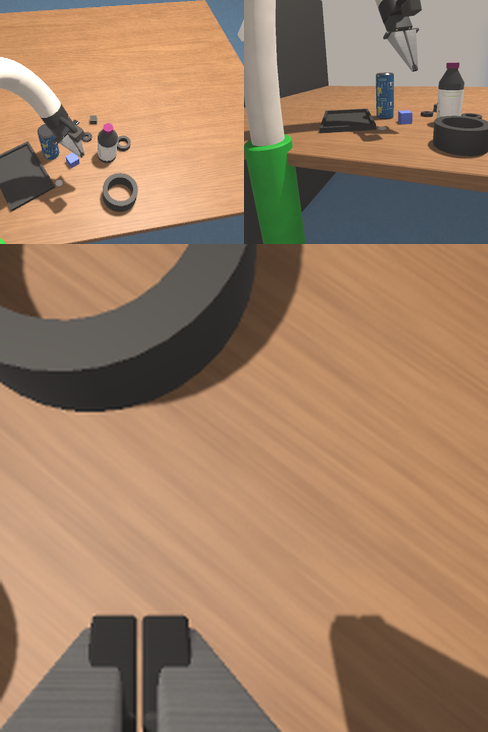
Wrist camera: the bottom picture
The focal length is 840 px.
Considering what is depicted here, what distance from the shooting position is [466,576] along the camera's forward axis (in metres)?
0.26

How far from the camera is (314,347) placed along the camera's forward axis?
26.8 centimetres

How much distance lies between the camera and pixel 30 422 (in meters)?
0.27

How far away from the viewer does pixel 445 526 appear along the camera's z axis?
26.1 cm
